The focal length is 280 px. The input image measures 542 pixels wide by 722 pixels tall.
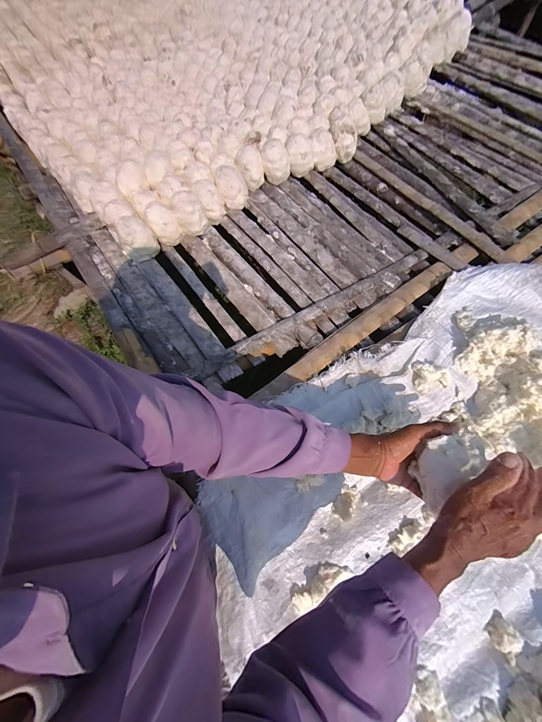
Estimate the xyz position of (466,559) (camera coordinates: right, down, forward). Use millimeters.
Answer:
(216, 219, 310)

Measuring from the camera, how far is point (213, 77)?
101.8 centimetres

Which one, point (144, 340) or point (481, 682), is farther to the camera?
point (144, 340)

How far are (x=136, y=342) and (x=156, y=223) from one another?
319mm

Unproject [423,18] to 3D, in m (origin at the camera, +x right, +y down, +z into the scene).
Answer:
(0.554, -1.243, 1.018)

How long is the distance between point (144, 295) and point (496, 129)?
1248 millimetres

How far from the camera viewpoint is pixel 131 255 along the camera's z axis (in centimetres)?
71.3

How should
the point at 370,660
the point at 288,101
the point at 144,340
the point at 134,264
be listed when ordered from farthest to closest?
the point at 288,101, the point at 134,264, the point at 144,340, the point at 370,660

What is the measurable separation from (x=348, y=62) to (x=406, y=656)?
149.2 cm

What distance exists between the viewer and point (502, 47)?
108.1cm

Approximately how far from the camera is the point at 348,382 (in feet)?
1.942

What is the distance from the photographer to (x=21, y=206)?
168.3cm

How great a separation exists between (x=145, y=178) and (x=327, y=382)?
0.729 meters

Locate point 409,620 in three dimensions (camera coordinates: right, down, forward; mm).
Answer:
(138, 259, 280)

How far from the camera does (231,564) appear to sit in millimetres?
432

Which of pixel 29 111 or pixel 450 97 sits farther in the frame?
pixel 450 97

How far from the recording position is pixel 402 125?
3.226ft

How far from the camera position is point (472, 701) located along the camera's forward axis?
1.276 ft

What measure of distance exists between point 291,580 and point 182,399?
1.262 ft

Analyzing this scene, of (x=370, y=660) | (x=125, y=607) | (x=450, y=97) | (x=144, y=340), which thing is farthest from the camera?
(x=450, y=97)

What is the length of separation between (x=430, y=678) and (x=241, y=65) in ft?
5.833

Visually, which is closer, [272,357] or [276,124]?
[272,357]

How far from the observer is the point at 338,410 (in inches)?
22.52
